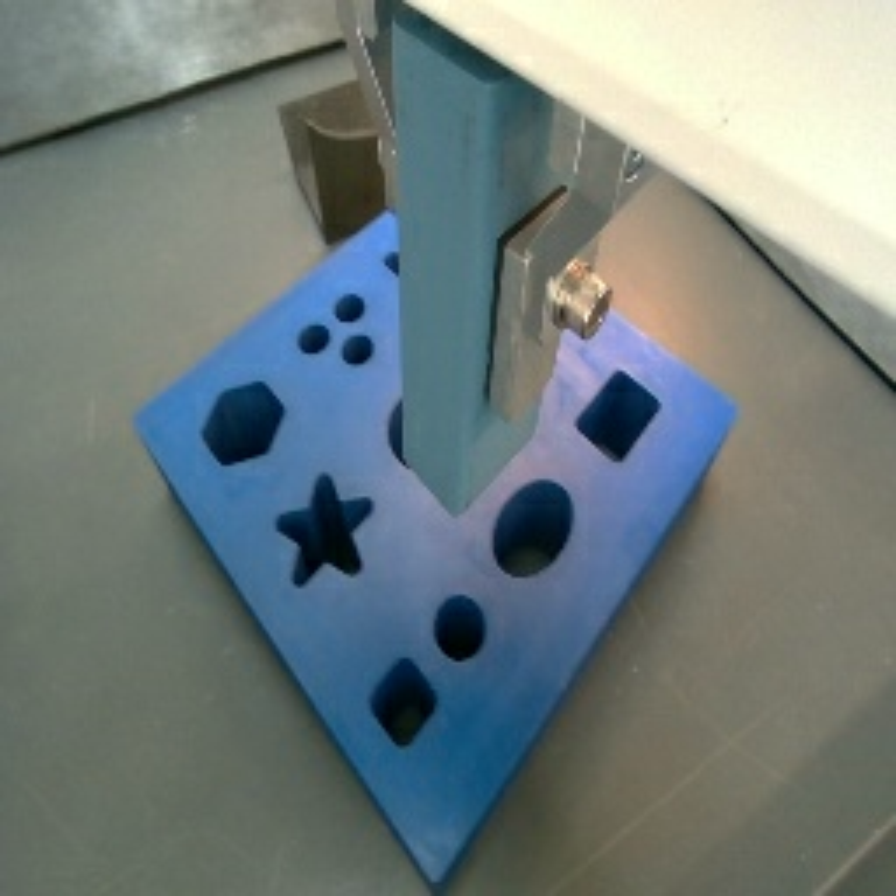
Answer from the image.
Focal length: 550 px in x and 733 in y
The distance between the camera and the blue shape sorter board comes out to 0.231 m.
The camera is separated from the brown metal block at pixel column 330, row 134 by 0.382 m.
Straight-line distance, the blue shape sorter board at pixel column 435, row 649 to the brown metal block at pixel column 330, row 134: 0.284 m.
